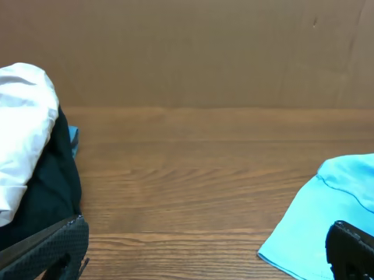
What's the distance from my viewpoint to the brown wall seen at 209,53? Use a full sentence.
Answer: The brown wall seen at 209,53 sits 0.559m from the camera.
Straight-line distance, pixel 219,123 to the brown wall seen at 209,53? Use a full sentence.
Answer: Pixel 219,123 and the brown wall seen at 209,53 sit about 0.157m from each other.
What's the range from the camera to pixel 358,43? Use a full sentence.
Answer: Pixel 358,43 sits 0.539m from the camera.
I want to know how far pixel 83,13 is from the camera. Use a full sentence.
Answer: The distance from the camera to pixel 83,13 is 0.526m.
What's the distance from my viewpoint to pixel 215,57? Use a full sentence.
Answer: The depth of pixel 215,57 is 0.563m.
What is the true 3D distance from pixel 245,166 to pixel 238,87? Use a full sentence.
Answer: A straight line from pixel 245,166 to pixel 238,87 would be 0.256m long.
